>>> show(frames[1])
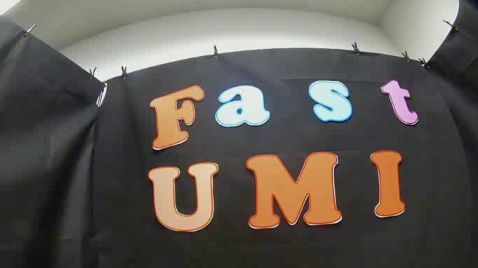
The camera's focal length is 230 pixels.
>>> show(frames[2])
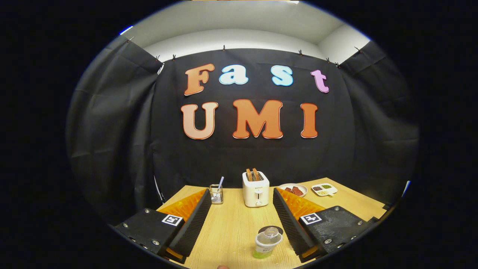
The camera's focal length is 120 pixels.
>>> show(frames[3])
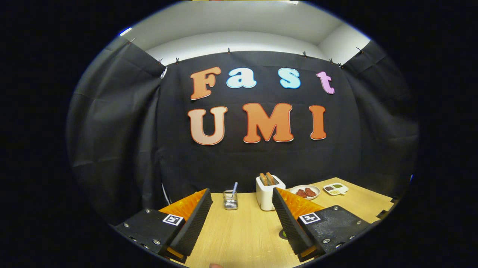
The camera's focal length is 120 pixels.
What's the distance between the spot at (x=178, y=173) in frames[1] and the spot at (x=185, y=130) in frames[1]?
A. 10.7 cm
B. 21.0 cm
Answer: B
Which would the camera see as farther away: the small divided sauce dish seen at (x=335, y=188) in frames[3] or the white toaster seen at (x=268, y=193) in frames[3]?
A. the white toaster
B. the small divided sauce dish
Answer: B
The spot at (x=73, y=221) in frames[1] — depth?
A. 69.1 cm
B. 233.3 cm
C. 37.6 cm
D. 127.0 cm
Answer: A
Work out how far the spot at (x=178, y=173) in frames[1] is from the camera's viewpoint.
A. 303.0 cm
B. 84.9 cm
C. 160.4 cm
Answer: B
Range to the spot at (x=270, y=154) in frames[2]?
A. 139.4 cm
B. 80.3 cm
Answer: B
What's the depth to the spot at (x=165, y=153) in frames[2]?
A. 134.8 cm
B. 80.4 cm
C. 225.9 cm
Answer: B
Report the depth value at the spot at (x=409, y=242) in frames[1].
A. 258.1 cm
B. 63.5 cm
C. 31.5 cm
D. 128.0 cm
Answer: B
